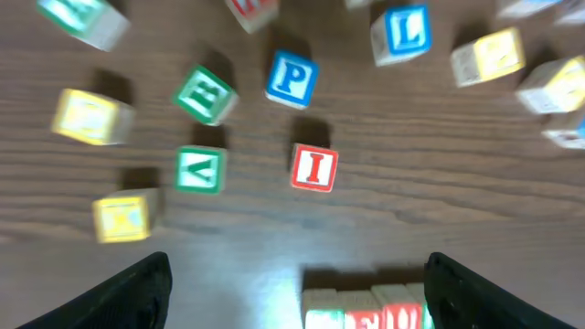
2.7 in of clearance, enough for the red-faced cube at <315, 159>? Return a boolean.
True
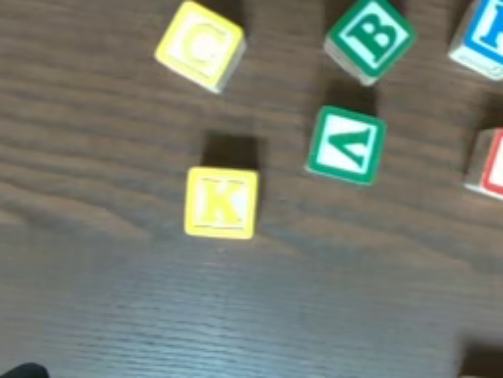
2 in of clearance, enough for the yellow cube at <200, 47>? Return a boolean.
True
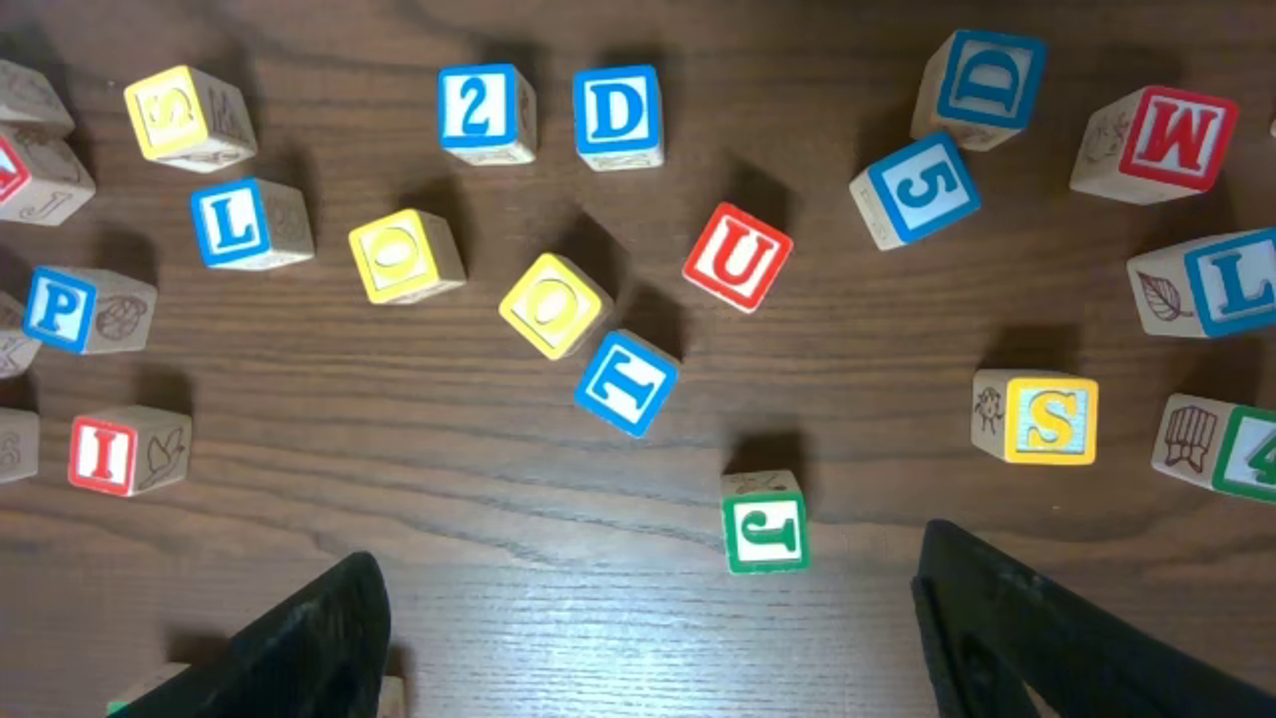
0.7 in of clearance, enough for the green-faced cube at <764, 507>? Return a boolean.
False
